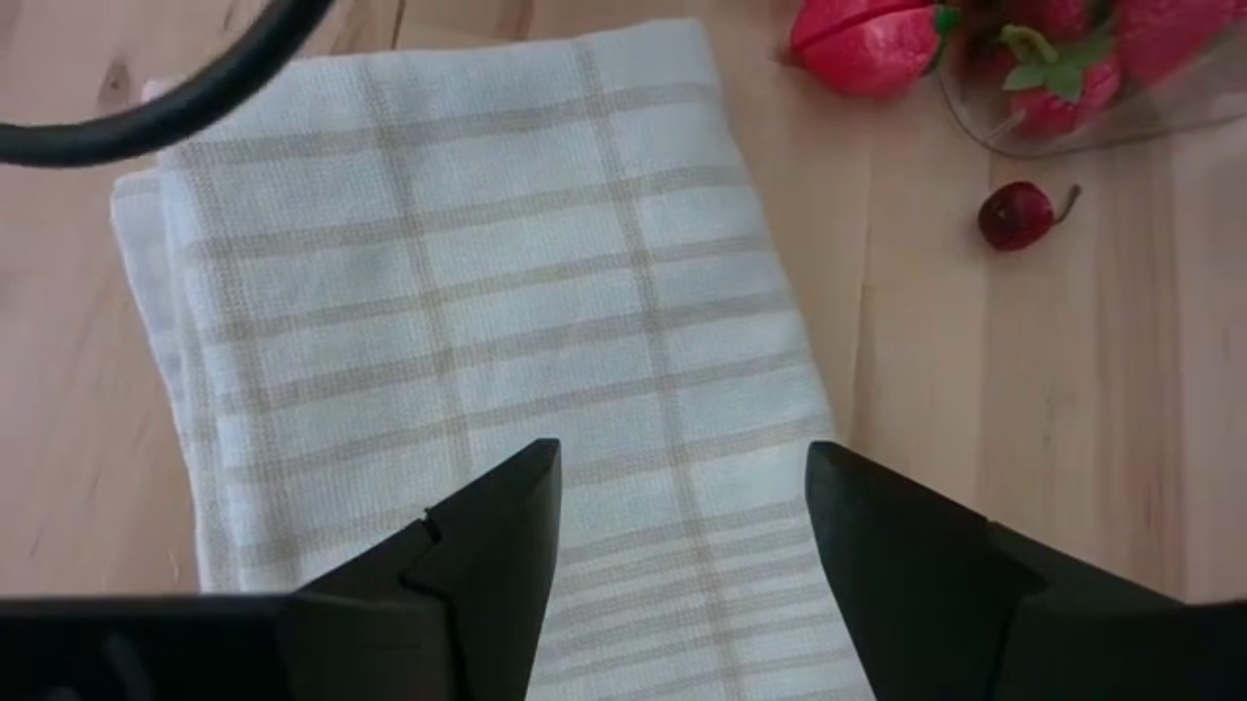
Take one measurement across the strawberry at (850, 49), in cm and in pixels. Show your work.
True size ≈ 4.9 cm
Edges: (788, 49), (936, 49)
Size in the image = 936 - 788 = 148 px
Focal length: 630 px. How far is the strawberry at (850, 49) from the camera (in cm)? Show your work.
Depth = focal length × true size / size in the image = 630 × 4.9 / 148 = 20.9 cm
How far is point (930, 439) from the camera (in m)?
0.217
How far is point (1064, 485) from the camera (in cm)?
22.0
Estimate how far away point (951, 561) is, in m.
0.067
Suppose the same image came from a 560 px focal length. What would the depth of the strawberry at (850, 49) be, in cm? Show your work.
Depth = focal length × true size / size in the image = 560 × 4.9 / 148 = 18.5 cm
